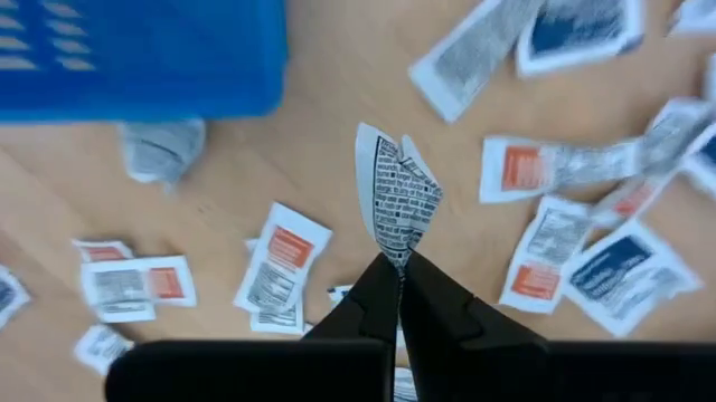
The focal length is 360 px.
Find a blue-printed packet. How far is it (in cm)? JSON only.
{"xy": [630, 274], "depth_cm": 18.0}
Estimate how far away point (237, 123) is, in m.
0.173
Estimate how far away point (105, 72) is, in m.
0.163
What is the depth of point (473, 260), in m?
0.187
